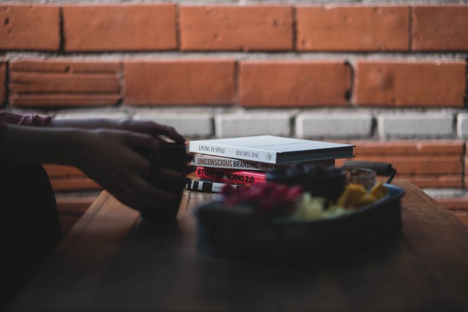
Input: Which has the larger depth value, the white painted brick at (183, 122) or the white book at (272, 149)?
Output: the white painted brick
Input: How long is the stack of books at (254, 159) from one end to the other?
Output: 0.8 feet
